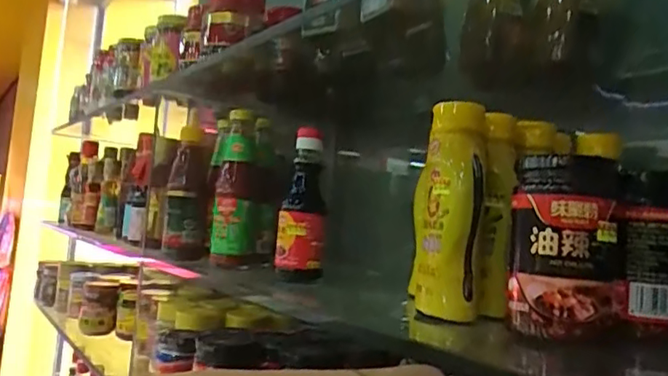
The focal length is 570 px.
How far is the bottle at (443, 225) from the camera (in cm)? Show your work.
Opposite edges: (455, 100), (441, 319)
True size ≈ 16.4 cm
Apparent size = sqrt((455 - 441)^2 + (319 - 100)^2) = 219 px
Distance = focal length * true size / apparent size = 570 * 16.4 / 219 = 42.7 cm
